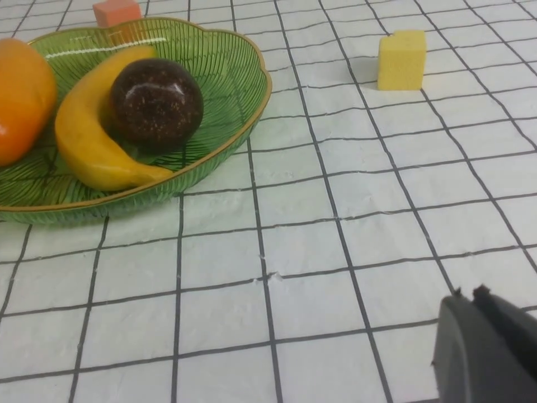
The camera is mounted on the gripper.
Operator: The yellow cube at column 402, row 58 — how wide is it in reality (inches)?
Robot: 1.4in.
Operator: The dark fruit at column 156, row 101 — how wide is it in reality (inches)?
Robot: 2.4in.
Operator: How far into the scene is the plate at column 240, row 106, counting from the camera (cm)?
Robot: 39.2cm.
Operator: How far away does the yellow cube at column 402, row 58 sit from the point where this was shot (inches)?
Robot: 15.3in.
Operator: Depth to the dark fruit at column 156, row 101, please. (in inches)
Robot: 13.1in.
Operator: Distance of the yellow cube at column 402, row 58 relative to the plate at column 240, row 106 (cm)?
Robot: 12.9cm.
